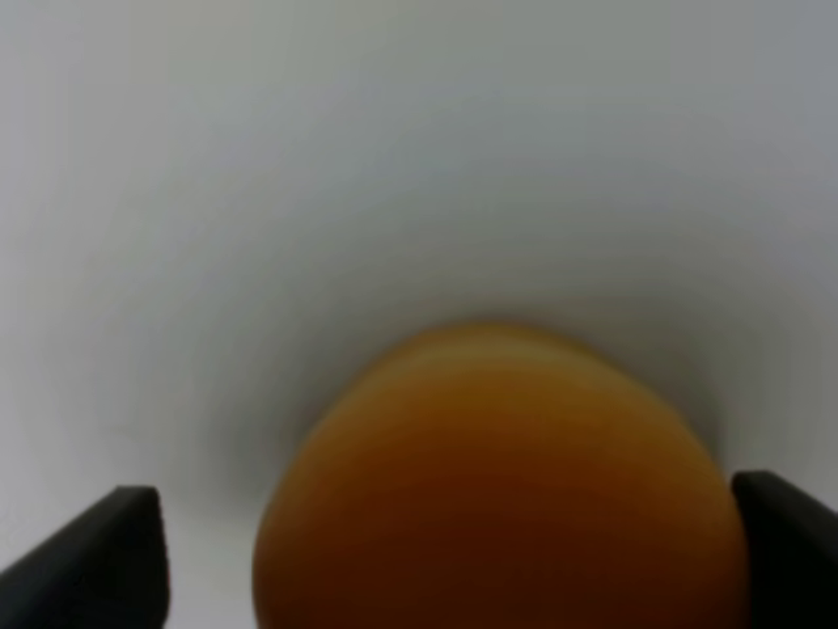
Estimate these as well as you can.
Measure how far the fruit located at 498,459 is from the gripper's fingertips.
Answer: The fruit located at 498,459 is located 3.0 cm from the end effector's fingertips.
